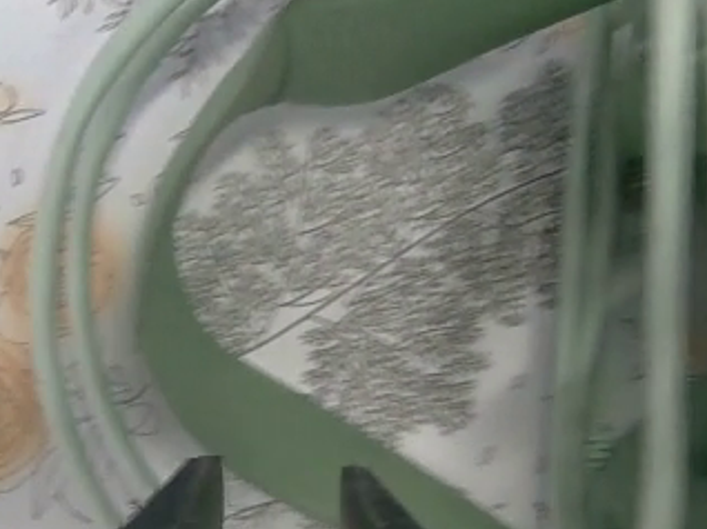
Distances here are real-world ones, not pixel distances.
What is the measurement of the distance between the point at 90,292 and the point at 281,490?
6.9cm

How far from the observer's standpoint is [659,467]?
0.164 metres

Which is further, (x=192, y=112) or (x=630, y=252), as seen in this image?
(x=630, y=252)

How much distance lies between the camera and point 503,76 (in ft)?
0.766

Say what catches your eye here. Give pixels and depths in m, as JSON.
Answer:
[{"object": "headband", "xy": [439, 25], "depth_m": 0.196}]

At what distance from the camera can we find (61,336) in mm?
214

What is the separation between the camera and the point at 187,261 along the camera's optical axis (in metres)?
0.219

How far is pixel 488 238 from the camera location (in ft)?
0.766

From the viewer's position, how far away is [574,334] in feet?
0.781

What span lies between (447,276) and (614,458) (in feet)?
0.219

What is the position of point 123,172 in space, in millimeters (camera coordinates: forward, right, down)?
(216, -57, -23)

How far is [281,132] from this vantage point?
0.223m

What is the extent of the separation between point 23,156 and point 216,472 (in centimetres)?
11.2

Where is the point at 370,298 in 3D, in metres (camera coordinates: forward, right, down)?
(0.228, 0.004, 0.009)

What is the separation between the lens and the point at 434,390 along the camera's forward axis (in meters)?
0.231

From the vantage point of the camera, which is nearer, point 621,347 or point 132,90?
point 132,90
